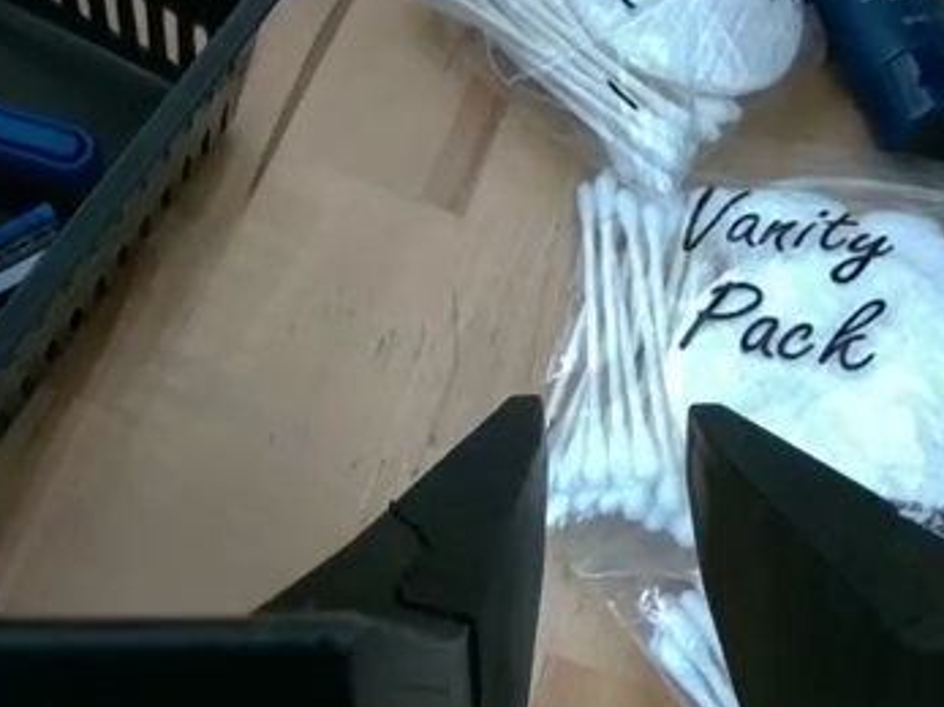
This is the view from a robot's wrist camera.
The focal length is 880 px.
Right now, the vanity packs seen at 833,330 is 7 cm from the gripper tips.
